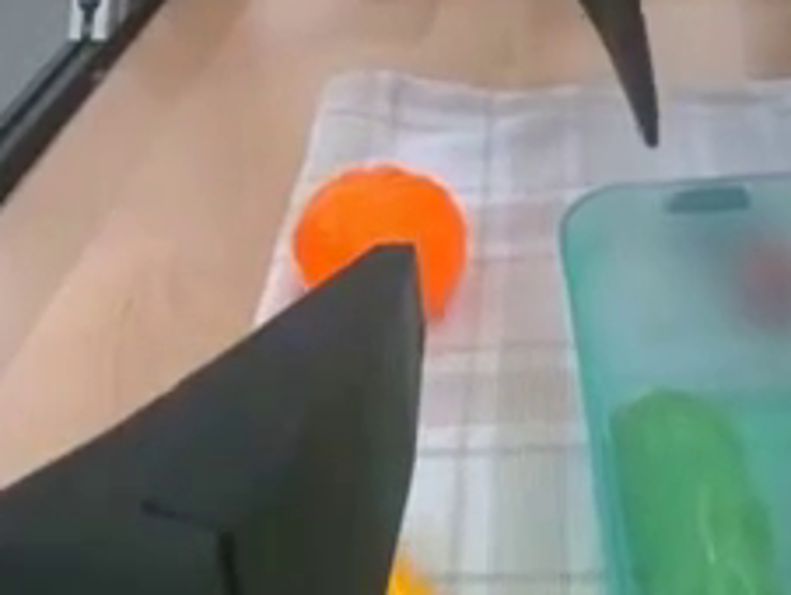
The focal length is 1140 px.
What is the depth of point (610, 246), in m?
0.291
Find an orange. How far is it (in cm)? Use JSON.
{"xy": [376, 208], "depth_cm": 34.0}
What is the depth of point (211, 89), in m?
0.489
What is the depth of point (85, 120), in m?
0.474
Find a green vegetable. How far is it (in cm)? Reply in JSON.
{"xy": [694, 519], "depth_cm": 25.2}
